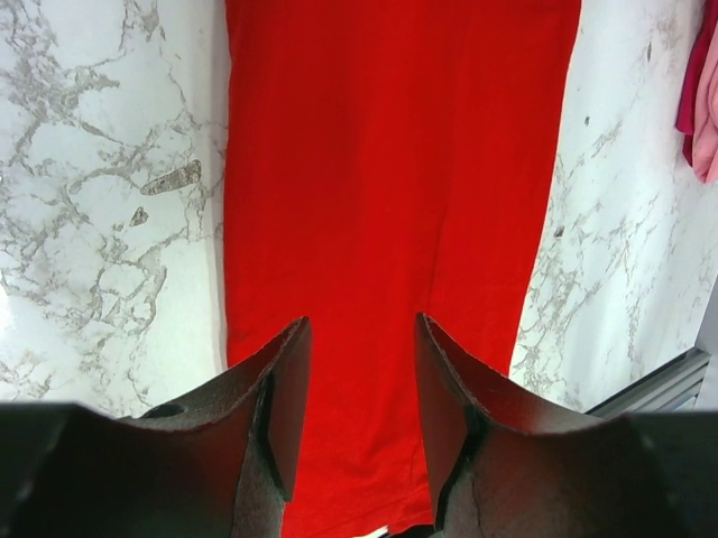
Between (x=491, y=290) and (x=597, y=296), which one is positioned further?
(x=597, y=296)

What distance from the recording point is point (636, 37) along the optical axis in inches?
12.53

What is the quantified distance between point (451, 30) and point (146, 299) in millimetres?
198

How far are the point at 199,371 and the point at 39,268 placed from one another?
8.5cm

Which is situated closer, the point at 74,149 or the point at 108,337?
the point at 74,149

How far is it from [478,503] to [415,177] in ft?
0.656

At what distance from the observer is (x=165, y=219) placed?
0.189 metres

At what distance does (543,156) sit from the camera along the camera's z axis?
290 millimetres

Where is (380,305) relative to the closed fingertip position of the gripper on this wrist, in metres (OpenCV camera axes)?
(0.011, 0.002, 0.117)

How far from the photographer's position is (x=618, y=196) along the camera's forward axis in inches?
14.76

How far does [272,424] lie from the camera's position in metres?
0.085

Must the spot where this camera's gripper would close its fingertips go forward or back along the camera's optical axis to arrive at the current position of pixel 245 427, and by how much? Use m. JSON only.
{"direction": "back", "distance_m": 0.081}

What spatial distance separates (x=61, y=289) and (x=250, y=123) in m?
0.103

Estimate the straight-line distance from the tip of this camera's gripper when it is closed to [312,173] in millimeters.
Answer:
94

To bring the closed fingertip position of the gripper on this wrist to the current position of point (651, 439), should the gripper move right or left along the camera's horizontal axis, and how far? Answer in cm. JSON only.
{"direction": "right", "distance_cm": 2.3}

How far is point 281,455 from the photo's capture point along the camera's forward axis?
0.308ft

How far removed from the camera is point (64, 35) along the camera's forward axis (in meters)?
0.152

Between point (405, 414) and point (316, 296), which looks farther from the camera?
point (405, 414)

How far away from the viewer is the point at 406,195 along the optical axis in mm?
247

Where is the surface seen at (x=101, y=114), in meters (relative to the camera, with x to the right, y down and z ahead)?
(-0.100, -0.059, 0.165)

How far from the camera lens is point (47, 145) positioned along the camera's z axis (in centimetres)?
15.9

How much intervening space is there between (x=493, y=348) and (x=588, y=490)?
313 mm

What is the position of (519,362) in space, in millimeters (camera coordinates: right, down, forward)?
(133, 79, 378)

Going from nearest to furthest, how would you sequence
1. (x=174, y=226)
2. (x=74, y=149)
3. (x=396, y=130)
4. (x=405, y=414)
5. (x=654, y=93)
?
(x=74, y=149), (x=174, y=226), (x=396, y=130), (x=405, y=414), (x=654, y=93)

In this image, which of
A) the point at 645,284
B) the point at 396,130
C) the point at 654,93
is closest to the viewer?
the point at 396,130

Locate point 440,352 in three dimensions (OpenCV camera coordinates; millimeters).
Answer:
(18, 19, 104)

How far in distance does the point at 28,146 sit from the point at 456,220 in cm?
21.3
